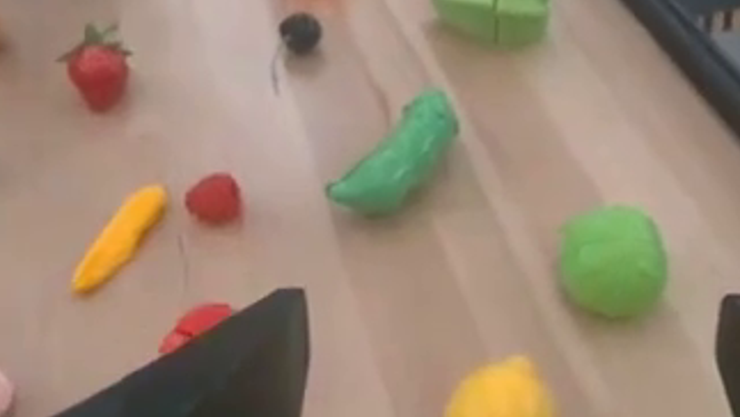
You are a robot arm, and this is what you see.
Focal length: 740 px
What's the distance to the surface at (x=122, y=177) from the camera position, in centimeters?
40.5 cm.
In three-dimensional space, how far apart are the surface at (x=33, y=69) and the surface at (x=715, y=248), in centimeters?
40.4 cm.
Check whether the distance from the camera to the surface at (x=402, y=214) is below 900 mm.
Yes.
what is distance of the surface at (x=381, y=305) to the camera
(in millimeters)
348 mm.
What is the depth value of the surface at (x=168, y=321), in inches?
13.6 in.
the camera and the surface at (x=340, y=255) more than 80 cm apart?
No.
